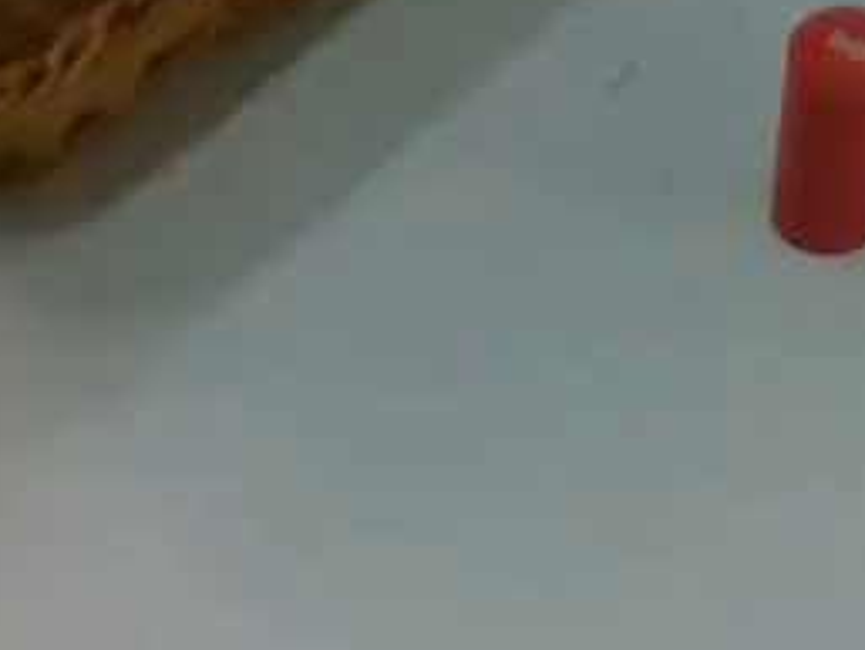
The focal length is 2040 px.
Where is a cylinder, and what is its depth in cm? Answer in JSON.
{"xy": [846, 72], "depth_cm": 47.4}
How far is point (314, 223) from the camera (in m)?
0.53
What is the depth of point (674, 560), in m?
0.46
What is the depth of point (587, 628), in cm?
44.8
